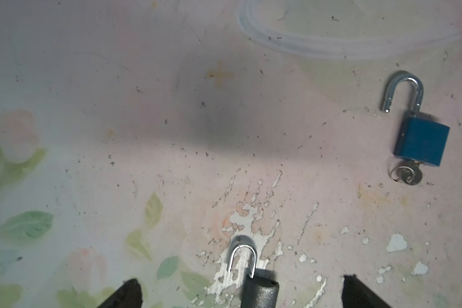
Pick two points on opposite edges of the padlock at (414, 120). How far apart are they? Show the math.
Physical size ≈ 6.9 cm
Endpoints: (406, 159), (423, 86)
Size in pixels = sqrt((423 - 406)^2 + (159 - 86)^2) = 75 px
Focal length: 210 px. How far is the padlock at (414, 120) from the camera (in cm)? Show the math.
Distance from the camera = focal length * physical size / size in pixels = 210 * 6.9 / 75 = 19.3 cm
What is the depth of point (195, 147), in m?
0.20
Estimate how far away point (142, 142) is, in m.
0.19
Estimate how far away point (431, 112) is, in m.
0.20
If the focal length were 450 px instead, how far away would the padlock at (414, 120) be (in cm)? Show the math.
Distance from the camera = focal length * physical size / size in pixels = 450 * 6.9 / 75 = 41.4 cm
